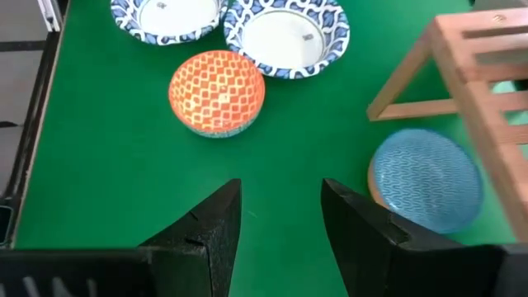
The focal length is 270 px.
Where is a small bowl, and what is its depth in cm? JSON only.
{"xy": [163, 21], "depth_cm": 45.0}
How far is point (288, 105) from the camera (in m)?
0.395
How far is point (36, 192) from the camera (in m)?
0.339
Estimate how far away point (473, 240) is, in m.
0.329
